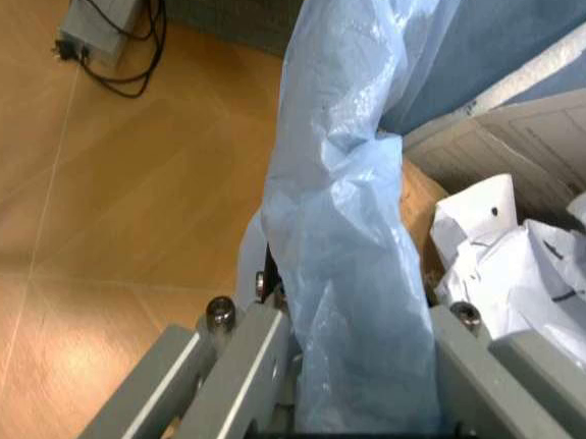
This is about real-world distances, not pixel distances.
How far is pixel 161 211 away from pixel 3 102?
40.9cm

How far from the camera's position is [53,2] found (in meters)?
0.887

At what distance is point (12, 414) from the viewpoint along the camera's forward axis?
0.644m

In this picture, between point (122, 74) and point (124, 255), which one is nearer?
point (124, 255)

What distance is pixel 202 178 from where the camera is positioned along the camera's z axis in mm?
895

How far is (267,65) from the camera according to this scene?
1.064 m

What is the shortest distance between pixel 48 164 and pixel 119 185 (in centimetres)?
15.9

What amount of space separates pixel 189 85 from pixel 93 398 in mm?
640

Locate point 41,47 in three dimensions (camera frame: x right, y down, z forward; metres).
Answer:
(-0.646, -0.332, 0.846)

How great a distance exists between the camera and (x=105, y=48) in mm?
855

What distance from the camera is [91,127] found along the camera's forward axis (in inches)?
32.87

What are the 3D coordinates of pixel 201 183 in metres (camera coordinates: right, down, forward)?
(-0.244, -0.071, 0.891)

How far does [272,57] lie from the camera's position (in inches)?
42.47

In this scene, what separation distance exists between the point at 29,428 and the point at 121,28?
72.8 centimetres

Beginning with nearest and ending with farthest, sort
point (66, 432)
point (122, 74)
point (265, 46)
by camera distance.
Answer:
1. point (66, 432)
2. point (122, 74)
3. point (265, 46)

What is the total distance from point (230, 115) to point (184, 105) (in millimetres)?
129

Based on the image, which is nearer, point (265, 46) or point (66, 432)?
point (66, 432)

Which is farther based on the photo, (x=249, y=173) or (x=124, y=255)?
(x=249, y=173)

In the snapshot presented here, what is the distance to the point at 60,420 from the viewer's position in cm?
66.4

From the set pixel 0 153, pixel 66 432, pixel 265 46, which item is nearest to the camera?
pixel 66 432

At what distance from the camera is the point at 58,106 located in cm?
82.2

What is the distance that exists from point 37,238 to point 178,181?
1.050ft

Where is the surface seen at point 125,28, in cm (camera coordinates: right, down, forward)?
(-45.0, -38.8, 88.9)
